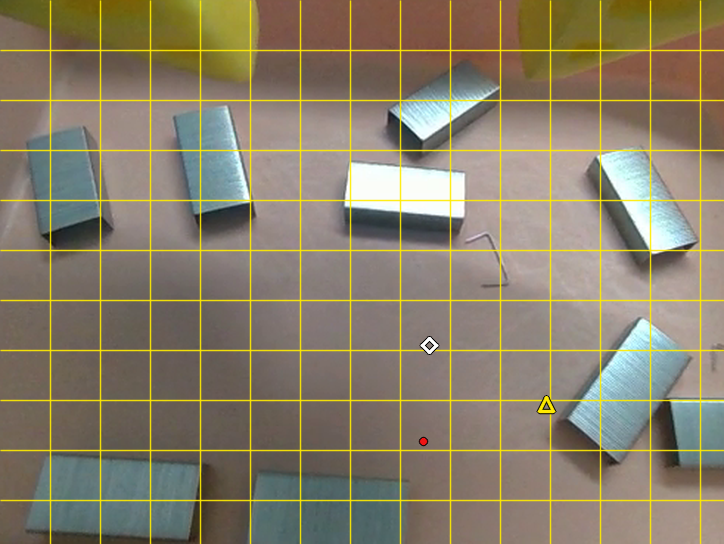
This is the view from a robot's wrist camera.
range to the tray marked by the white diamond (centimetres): 11.4
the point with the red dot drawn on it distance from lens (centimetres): 10.6
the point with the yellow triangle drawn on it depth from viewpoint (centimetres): 10.9
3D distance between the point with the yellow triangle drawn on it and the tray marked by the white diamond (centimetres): 2.5
